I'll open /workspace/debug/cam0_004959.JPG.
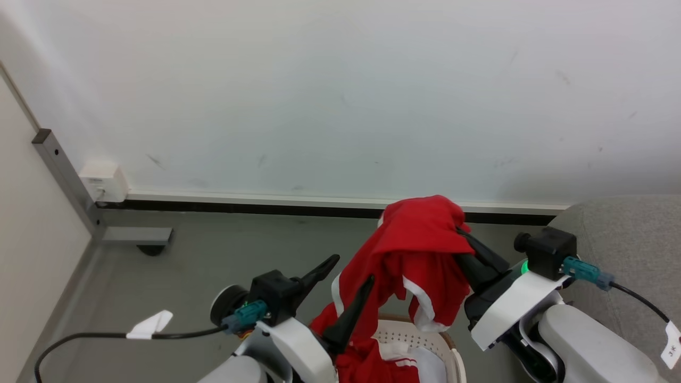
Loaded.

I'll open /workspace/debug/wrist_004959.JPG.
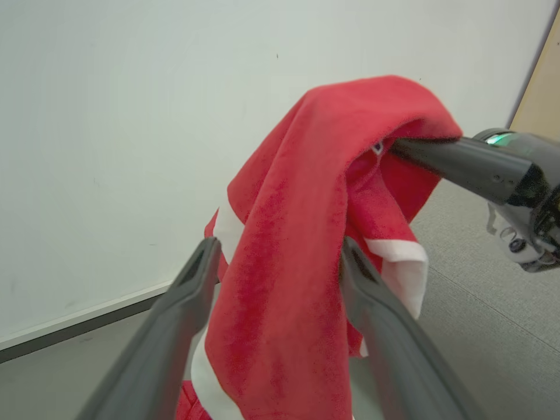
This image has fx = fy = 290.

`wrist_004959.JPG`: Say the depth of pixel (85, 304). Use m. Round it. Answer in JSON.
{"answer_m": 0.65}
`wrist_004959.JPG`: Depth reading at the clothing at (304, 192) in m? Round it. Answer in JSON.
{"answer_m": 0.11}
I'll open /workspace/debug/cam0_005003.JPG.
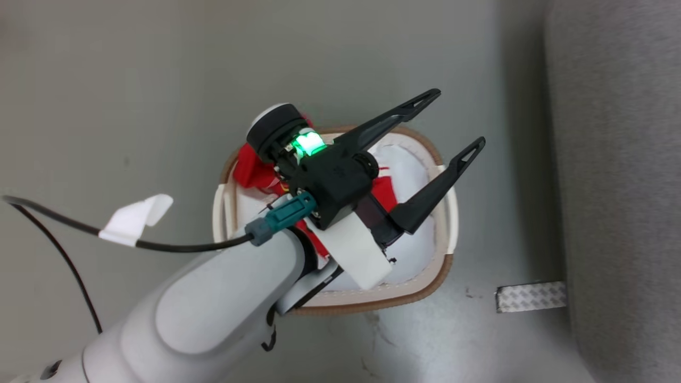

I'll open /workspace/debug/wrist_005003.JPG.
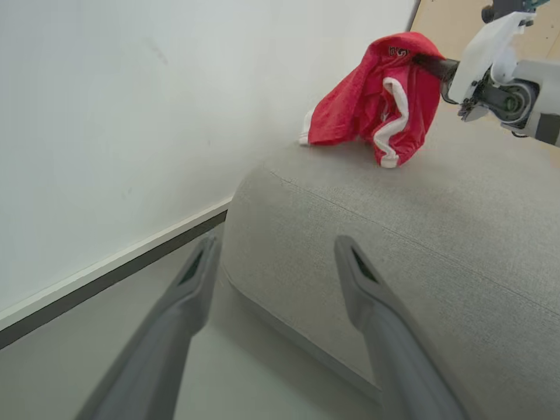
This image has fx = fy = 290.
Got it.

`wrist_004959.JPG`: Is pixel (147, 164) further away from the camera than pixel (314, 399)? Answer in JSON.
{"answer": true}
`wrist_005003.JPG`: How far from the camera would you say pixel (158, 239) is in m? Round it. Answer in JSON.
{"answer_m": 0.62}
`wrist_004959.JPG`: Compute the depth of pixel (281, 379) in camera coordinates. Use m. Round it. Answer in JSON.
{"answer_m": 0.12}
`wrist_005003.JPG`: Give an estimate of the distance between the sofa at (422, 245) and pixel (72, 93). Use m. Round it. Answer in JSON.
{"answer_m": 0.49}
